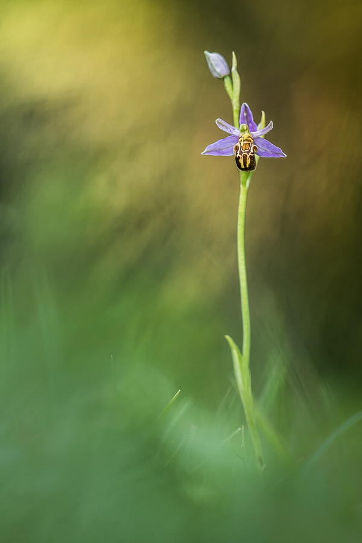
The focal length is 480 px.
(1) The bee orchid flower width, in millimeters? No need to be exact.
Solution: 28
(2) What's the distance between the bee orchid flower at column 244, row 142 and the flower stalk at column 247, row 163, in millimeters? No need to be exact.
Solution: 9
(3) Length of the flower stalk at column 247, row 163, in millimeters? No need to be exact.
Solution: 146
